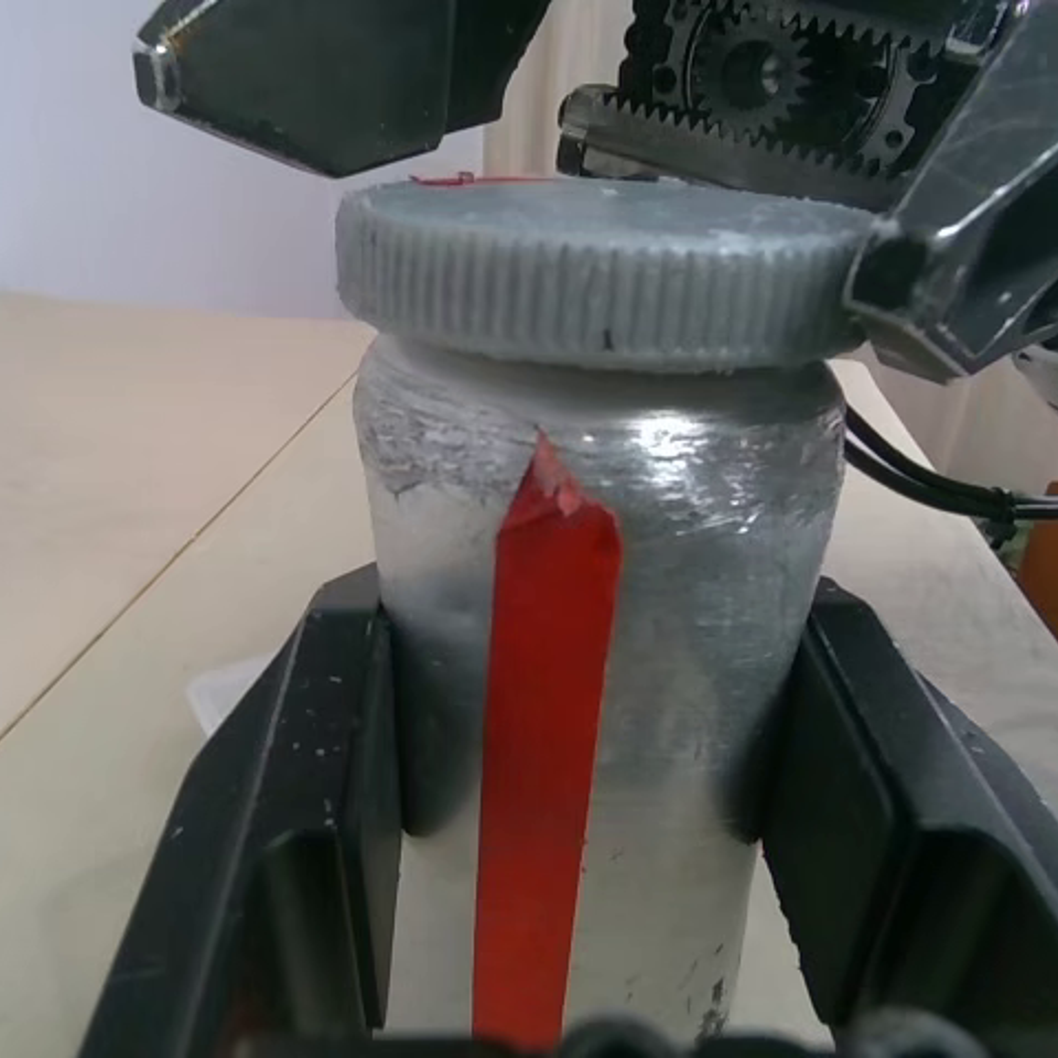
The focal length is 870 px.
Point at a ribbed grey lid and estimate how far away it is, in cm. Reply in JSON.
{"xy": [587, 274], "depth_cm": 5.7}
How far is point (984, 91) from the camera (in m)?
0.063
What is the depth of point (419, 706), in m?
0.075
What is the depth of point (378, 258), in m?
0.062
